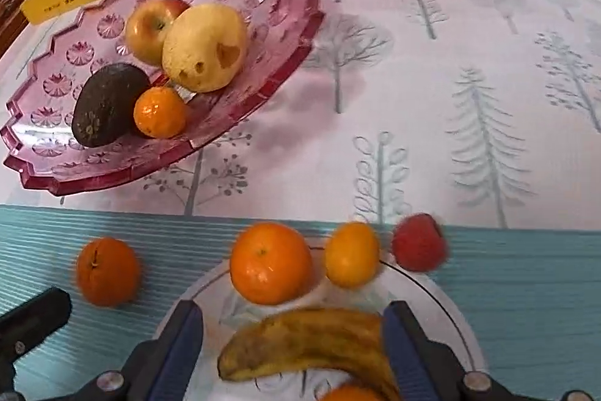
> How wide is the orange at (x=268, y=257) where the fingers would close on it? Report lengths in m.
0.044
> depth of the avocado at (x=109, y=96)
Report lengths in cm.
24.5
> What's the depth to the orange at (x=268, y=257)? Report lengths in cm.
19.0
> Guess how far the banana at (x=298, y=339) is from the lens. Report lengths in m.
0.175
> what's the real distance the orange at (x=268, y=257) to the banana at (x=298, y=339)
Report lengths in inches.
1.8
